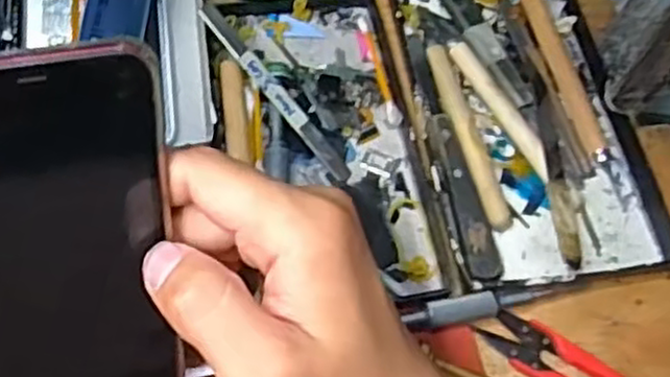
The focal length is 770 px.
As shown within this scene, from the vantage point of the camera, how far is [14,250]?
0.245 metres

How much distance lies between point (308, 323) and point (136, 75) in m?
0.094

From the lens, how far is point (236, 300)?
9.24 inches

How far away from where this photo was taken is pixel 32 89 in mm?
223

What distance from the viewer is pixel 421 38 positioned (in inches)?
16.44

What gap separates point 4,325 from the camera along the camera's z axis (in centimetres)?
25.3

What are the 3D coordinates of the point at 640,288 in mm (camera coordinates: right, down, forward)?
(143, 46, 382)

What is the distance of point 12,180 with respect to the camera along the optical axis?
23.5 cm

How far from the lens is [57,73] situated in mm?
224

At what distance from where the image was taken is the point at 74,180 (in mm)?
244

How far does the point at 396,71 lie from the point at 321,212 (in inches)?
6.99

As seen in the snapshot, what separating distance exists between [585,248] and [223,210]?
206mm

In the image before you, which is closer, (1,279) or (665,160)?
(1,279)

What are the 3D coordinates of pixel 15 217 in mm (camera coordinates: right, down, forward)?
(-103, 9, 241)

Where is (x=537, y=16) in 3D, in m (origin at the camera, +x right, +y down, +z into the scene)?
(0.111, -0.095, 0.424)

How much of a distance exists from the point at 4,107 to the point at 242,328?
9.7 cm

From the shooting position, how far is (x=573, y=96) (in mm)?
411

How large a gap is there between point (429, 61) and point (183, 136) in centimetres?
13.7

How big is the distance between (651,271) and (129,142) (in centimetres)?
26.5
